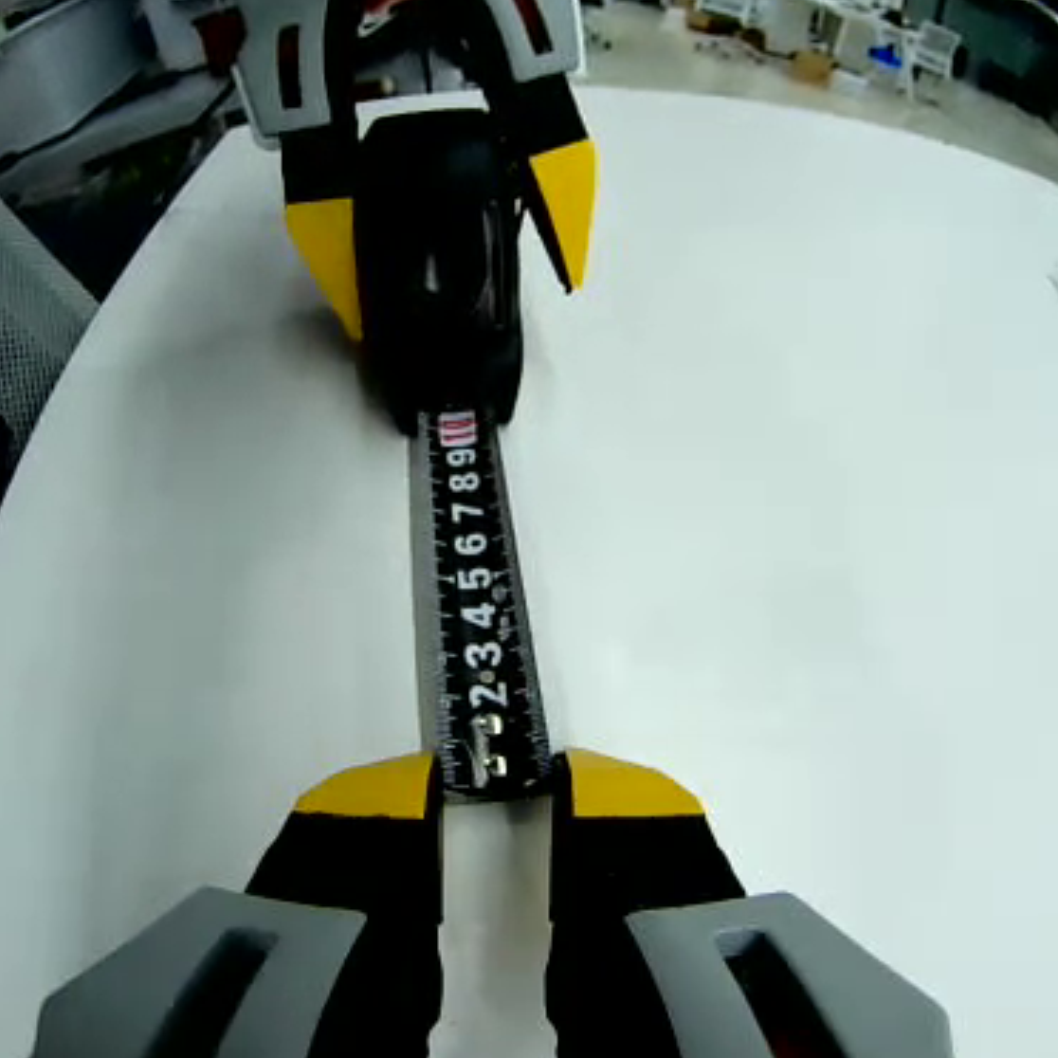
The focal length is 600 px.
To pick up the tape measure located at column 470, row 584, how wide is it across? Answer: around 2.4 centimeters
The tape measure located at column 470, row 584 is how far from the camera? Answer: around 14.3 centimeters
